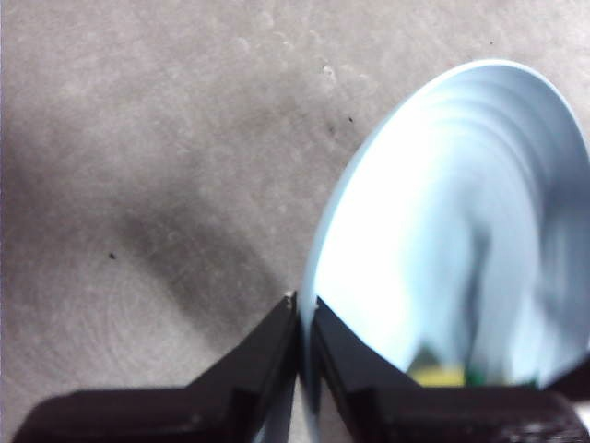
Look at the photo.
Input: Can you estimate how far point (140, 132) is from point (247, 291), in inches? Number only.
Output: 4.9
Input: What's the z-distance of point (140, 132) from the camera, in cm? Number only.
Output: 27.2
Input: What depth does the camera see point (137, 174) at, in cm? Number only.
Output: 26.2
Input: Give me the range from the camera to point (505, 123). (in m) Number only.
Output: 0.187
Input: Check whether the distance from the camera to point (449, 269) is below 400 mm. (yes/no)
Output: yes
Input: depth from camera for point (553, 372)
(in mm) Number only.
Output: 204
